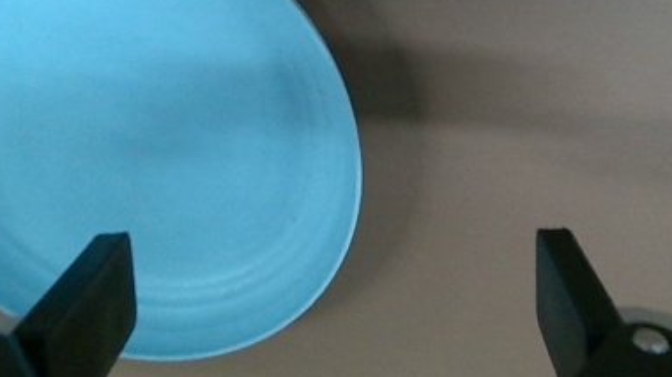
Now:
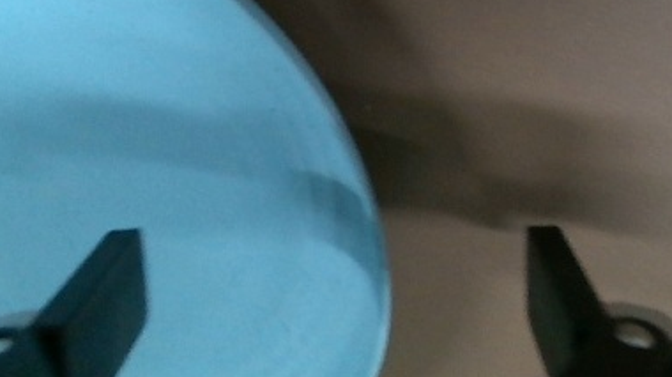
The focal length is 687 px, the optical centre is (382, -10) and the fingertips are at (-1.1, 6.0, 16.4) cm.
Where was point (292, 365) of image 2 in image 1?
[295, 246]
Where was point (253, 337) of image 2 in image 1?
[268, 227]
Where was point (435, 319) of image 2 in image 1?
[402, 203]
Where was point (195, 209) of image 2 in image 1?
[230, 136]
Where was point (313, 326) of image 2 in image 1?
[312, 214]
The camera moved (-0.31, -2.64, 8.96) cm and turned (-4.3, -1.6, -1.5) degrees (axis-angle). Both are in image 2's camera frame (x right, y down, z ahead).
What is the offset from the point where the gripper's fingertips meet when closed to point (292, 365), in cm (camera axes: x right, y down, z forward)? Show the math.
Match in image 1: (295, 246)
Lens distortion: small
With the camera's turn undone = (295, 246) rotated by (4.3, 1.6, 1.5) degrees = (310, 186)
Disparity in y = 186 − 365 = -179 px
Pixels from centre = 186 − (-10) = 196 px
Depth = (focal length × move down − pixels from centre × move ahead) ÷ disparity = (687 × (-2.64) − 196 × 8.96) ÷ (-179) = (-1813.68 − 1756.16) ÷ (-179) = -3569.84 ÷ (-179) = 19.9 cm
Right of the camera = (x − centre x) × depth ÷ focal length = (292 − 382) × 19.9 ÷ 687 = -2.6 cm
Down from the camera = (y − centre y) × depth ÷ focal length = (365 − (-10)) × 19.9 ÷ 687 = 10.9 cm
From the fingertips = (right, down, depth) − fingertips = (-2.6, 10.9, 19.9) − (-1.1, 6.0, 16.4) = (-1.5, 4.9, 3.5) cm
Would closing now pinch that exact spot? no
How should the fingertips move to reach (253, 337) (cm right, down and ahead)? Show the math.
Match in image 1: (268, 227)
Lens distortion: small
With the camera's turn undone = (268, 227) rotated by (4.3, 1.6, 1.5) degrees = (285, 167)
Disparity in y = 167 − 337 = -170 px
Pixels from centre = 167 − (-10) = 177 px
Depth = (focal length × move down − pixels from centre × move ahead) ÷ disparity = (687 × (-2.64) − 177 × 8.96) ÷ (-170) = (-1813.68 − 1585.92) ÷ (-170) = -3399.6 ÷ (-170) = 20.0 cm
Right of the camera = (x − centre x) × depth ÷ focal length = (253 − 382) × 20.0 ÷ 687 = -3.8 cm
Down from the camera = (y − centre y) × depth ÷ focal length = (337 − (-10)) × 20.0 ÷ 687 = 10.1 cm
From the fingertips = (right, down, depth) − fingertips = (-3.8, 10.1, 20.0) − (-1.1, 6.0, 16.4) = (-2.7, 4.1, 3.6) cm
Would closing now pinch that exact spot? no
